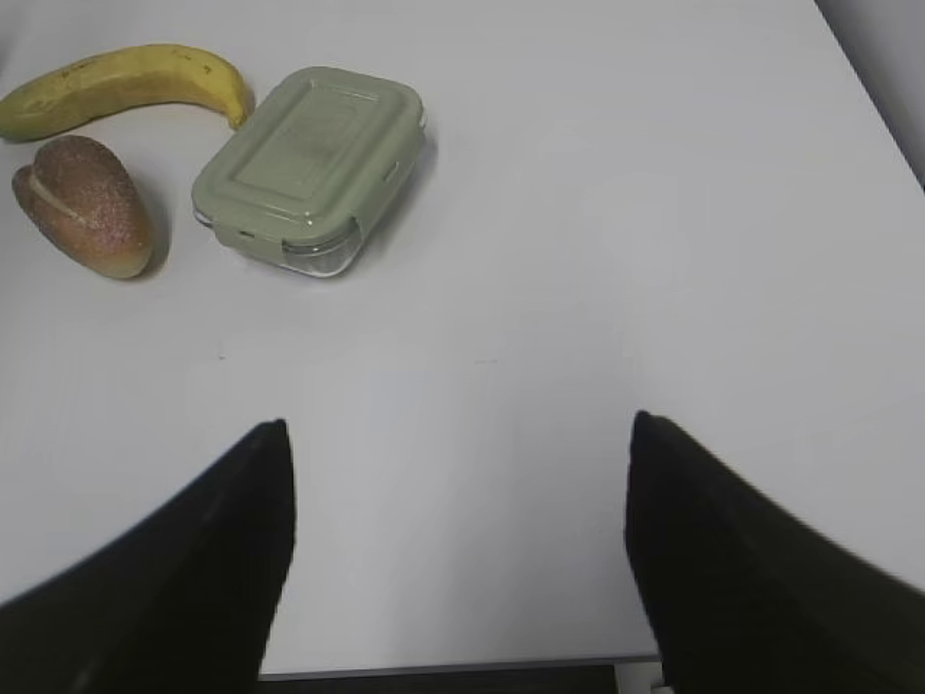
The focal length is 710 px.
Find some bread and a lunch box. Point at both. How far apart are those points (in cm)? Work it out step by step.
Bread: pixel (85, 207), depth: about 40.6 cm
Lunch box: pixel (311, 165), depth: about 40.4 cm
Gap in the image plane: about 13.0 cm
Depth gap = 40.6 - 40.4 = 0.2 cm
Distance = sqrt(gap in the image plane^2 + depth gap^2) = sqrt(13.0^2 + 0.2^2) = 13.0 cm
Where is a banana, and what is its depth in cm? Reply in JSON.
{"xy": [123, 86], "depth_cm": 51.6}
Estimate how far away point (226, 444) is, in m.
0.372
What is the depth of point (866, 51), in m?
0.540
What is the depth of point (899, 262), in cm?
41.4
